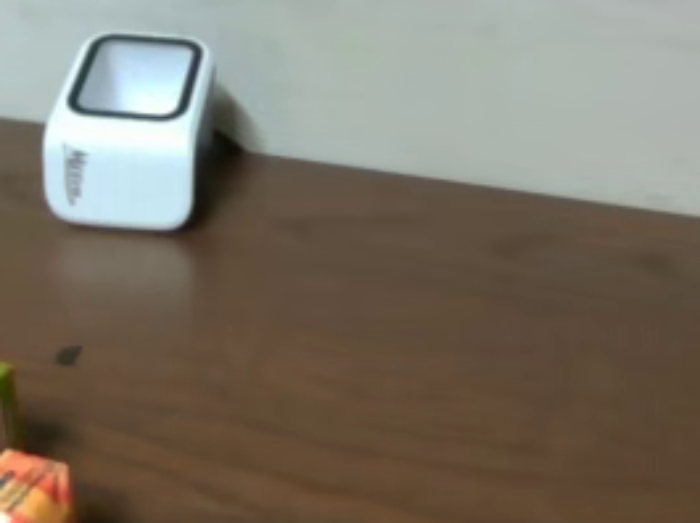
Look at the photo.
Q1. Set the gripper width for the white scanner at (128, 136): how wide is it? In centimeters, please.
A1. About 9.1 centimeters

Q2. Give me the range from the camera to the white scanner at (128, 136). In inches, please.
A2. About 19.1 inches

